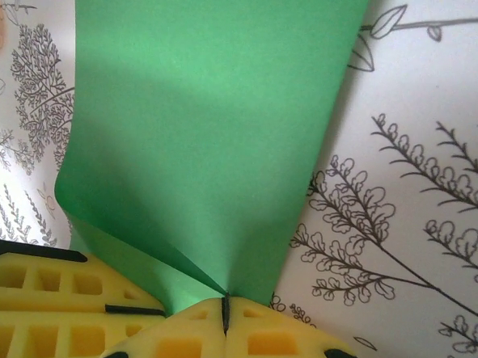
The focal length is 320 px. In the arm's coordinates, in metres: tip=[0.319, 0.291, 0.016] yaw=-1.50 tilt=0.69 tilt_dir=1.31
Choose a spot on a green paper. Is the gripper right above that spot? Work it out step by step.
Green paper: pixel (205, 97)
Going straight down, the gripper lands at: (230, 309)
Error right in the picture ≈ -0.007 m
Error up in the picture ≈ 0.062 m
Picture right, in the arm's axes = (cos(yaw), sin(yaw)) = (cos(-1.50), sin(-1.50)) = (0.071, -0.997)
Picture up, in the arm's axes = (-sin(yaw), cos(yaw)) = (0.997, 0.071)
Move = error right * picture right + error up * picture up = -0.007 * (0.071, -0.997) + 0.062 * (0.997, 0.071) = (0.061, 0.011) m
Goal = tip + move = (0.319, 0.291) + (0.061, 0.011) = (0.380, 0.302) m
Length of the move = sqrt(0.061^2 + 0.011^2) = 0.062 m
Lined up (within 0.02 m)? 0.062 >= 0.02, so no
